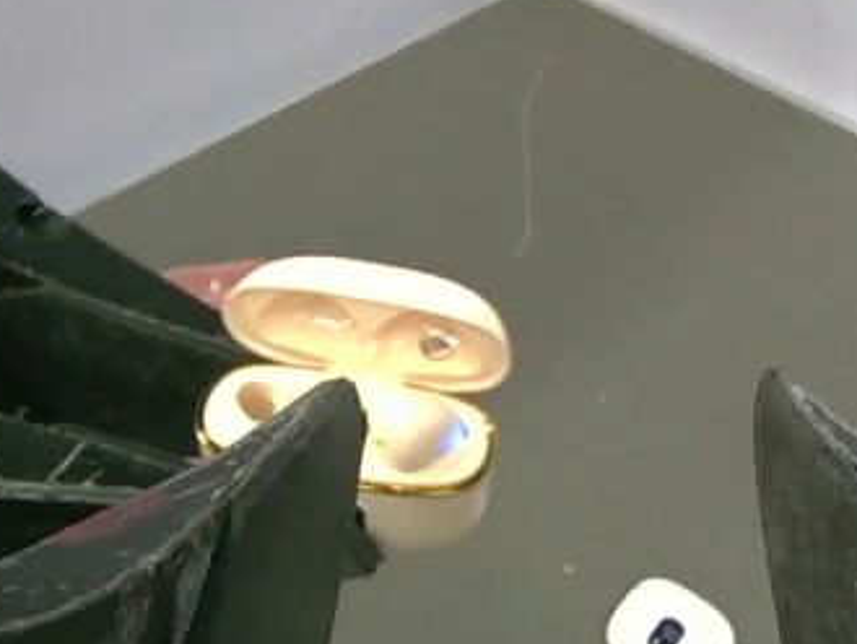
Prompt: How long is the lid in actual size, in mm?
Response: About 51 mm

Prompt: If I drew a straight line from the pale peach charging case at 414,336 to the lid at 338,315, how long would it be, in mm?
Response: About 14 mm

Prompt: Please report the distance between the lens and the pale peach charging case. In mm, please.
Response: About 187 mm

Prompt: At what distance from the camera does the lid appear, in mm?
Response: About 186 mm

